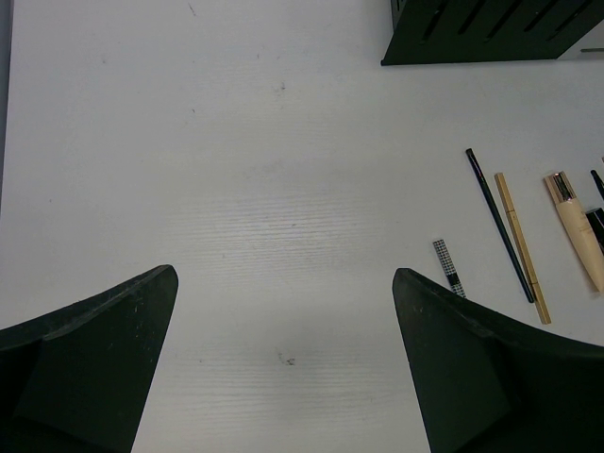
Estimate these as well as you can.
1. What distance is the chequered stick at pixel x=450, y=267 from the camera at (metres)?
Around 0.357 metres.
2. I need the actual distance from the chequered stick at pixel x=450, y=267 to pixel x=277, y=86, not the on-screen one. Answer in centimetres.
Around 25.3 centimetres.
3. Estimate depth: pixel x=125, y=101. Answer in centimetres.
Around 38.2 centimetres.
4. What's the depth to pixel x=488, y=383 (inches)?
Around 3.0 inches.
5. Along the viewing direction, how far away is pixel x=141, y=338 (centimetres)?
Around 11.7 centimetres.
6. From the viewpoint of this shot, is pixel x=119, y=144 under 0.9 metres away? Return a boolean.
True
